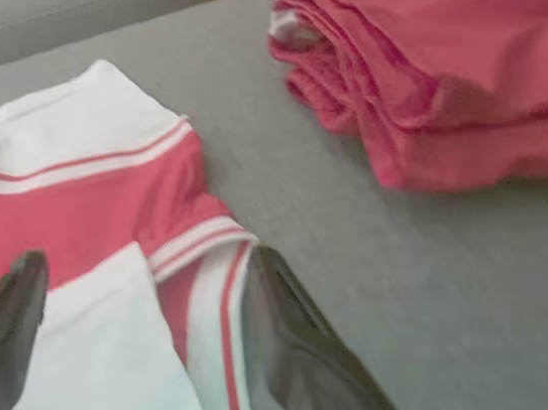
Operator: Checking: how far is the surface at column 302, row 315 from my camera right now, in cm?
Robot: 9.1 cm
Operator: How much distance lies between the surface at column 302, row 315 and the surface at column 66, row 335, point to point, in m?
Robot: 0.138 m
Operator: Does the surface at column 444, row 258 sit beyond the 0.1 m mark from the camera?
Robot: yes
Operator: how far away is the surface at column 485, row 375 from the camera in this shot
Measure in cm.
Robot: 19.3 cm
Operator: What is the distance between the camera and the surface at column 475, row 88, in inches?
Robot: 8.3 in
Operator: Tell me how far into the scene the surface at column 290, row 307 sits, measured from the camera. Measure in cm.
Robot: 9.3 cm
